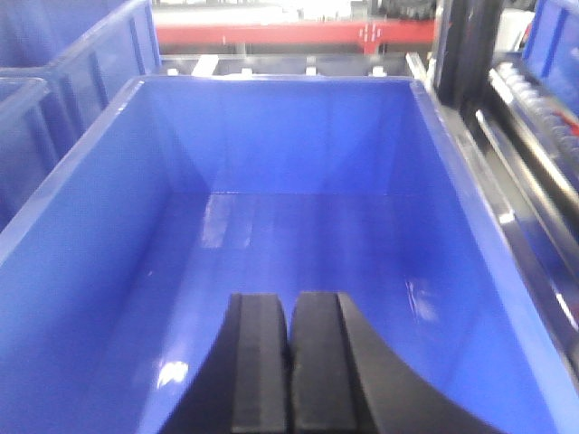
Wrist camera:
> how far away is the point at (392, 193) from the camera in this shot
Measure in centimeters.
59.2 cm.
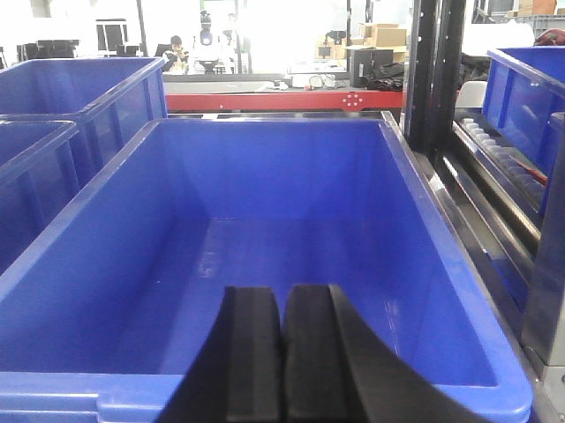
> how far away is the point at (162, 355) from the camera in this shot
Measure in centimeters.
46.8 cm.
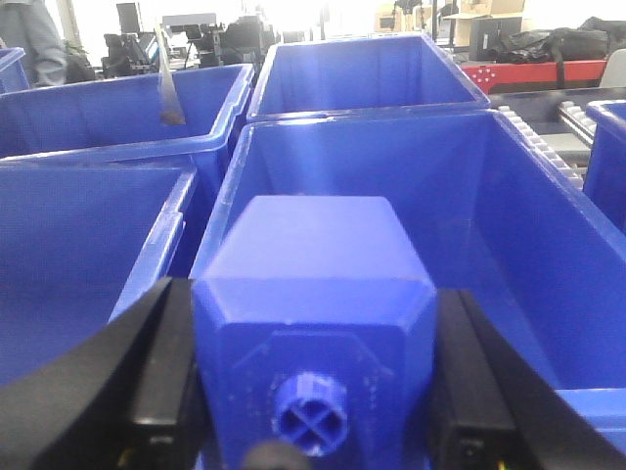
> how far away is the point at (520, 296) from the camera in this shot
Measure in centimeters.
55.4 cm.
